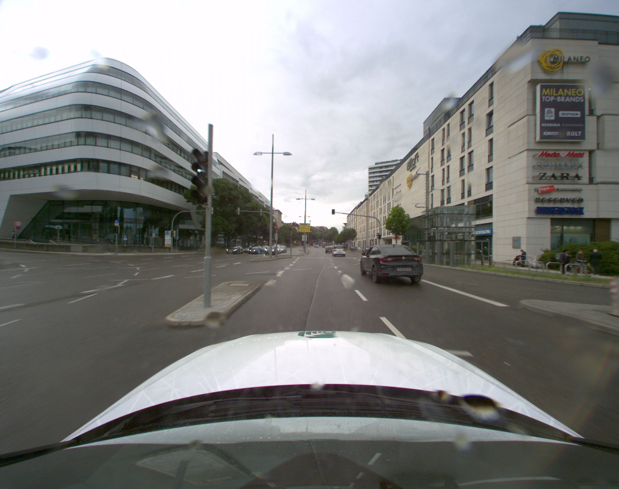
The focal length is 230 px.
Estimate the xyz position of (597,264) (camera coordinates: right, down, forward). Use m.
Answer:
(18.85, 1.43, 15.38)

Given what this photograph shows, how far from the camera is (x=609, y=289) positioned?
4.46 m

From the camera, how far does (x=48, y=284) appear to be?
9434mm

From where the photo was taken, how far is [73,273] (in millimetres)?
12917

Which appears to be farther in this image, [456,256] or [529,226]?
[529,226]

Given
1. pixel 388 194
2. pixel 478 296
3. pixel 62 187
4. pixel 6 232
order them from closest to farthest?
pixel 478 296
pixel 62 187
pixel 6 232
pixel 388 194

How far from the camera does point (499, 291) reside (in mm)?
7614

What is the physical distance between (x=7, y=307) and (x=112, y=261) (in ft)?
50.1

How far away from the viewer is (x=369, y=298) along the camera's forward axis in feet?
22.3

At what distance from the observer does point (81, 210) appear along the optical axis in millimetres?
73657

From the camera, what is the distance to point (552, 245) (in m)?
21.9

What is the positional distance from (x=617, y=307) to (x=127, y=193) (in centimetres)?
4727

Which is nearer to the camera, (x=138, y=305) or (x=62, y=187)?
(x=138, y=305)

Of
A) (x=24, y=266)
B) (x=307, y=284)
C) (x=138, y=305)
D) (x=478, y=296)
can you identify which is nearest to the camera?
(x=138, y=305)

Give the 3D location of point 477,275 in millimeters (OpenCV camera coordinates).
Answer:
(8212, 1591, 11599)

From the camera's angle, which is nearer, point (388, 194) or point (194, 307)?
point (194, 307)

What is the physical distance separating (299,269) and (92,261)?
17759 millimetres

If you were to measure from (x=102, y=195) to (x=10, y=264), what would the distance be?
28.0m

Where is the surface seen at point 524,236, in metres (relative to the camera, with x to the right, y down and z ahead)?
(20.31, -0.65, 22.34)

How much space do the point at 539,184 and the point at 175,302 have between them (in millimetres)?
30243

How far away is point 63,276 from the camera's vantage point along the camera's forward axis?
11.6 meters

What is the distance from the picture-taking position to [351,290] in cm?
800

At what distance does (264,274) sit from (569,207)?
93.0 feet
